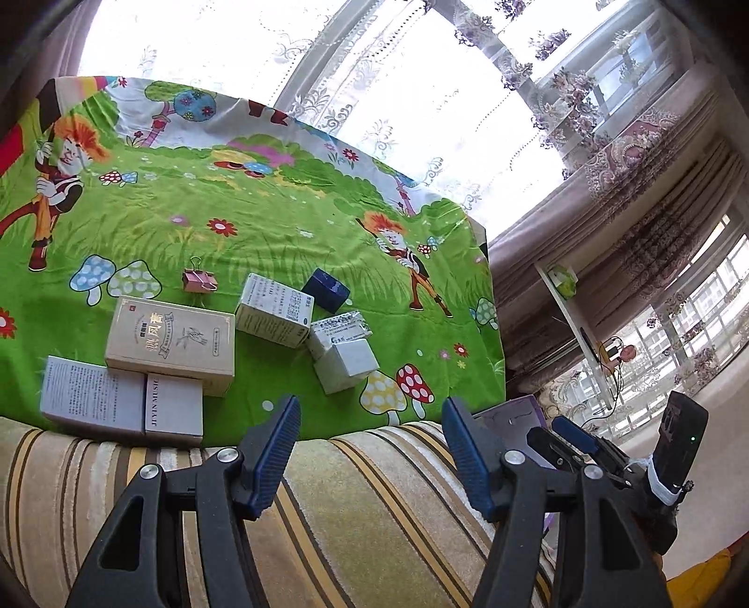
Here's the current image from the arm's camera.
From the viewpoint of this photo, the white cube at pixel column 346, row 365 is 25.2 centimeters away.
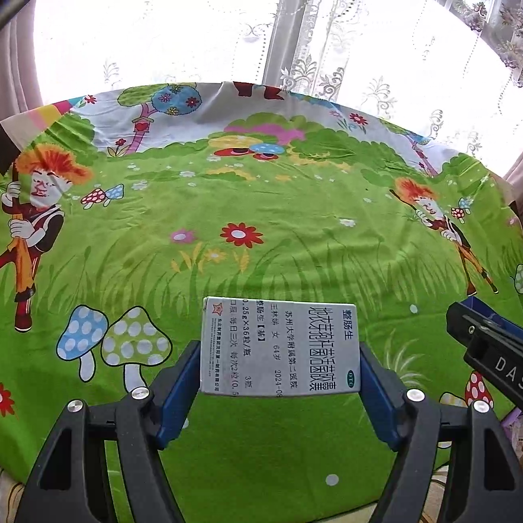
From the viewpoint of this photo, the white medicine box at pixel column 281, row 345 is 9.6 centimeters away.
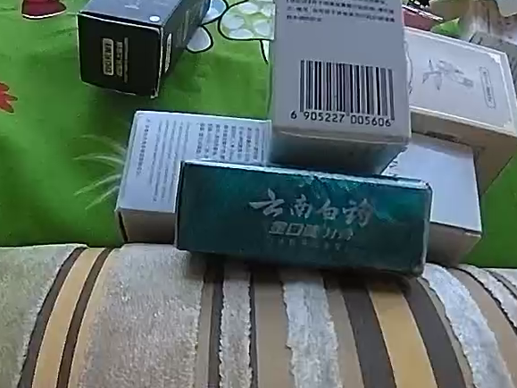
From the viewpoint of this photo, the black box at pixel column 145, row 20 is 20.4 centimeters away.
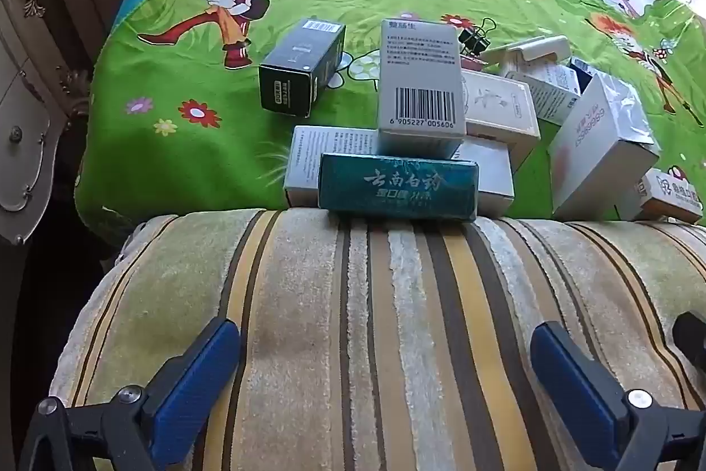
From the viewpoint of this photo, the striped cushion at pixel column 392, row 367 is 10.3 centimeters away.
